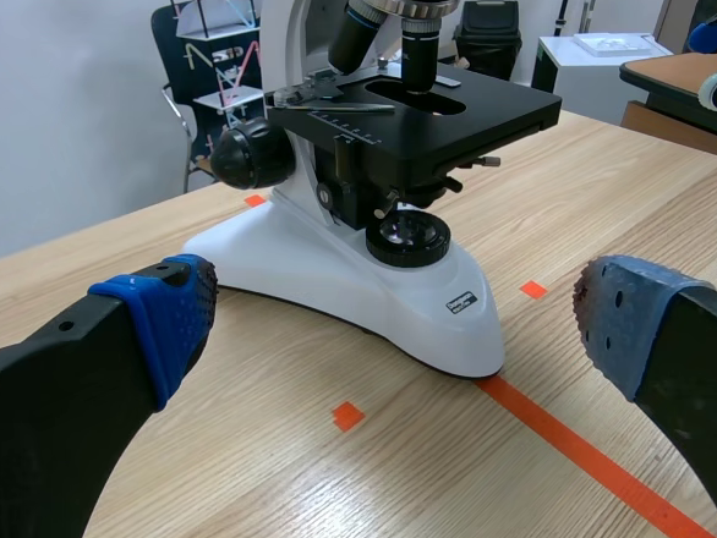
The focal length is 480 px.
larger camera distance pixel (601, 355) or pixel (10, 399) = pixel (601, 355)
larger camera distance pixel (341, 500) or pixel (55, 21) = pixel (55, 21)
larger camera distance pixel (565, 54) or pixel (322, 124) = pixel (565, 54)
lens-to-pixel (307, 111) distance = 295 mm
